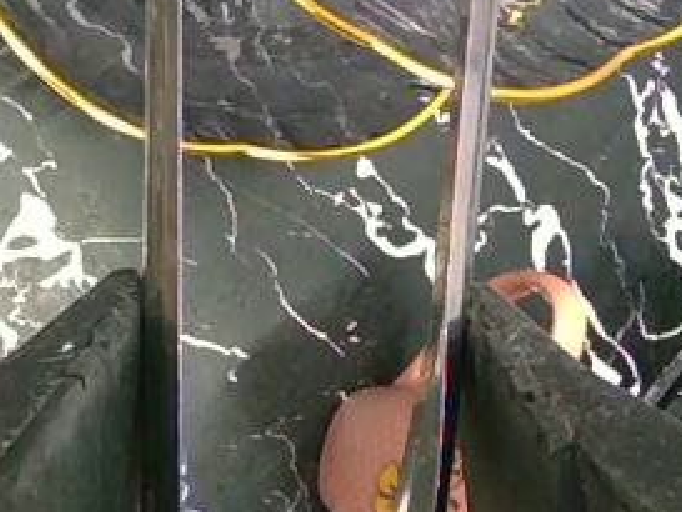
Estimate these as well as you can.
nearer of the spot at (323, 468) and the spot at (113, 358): spot at (113, 358)
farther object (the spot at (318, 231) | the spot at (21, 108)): spot at (318, 231)
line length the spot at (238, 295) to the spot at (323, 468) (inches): 2.8
